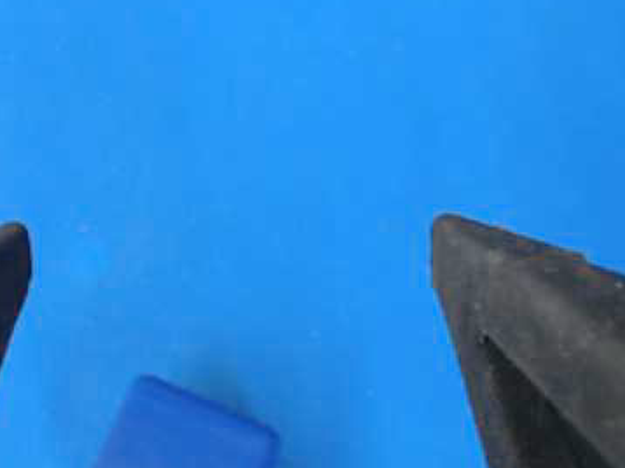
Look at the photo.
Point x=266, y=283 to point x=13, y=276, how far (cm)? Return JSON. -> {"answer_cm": 17.8}
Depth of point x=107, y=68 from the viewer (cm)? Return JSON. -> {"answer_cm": 34.6}
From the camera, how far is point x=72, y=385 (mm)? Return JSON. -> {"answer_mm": 320}
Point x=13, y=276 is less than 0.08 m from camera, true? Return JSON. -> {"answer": false}
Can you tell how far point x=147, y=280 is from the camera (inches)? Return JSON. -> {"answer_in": 13.0}
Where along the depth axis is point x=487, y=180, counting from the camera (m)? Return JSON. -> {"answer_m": 0.344}
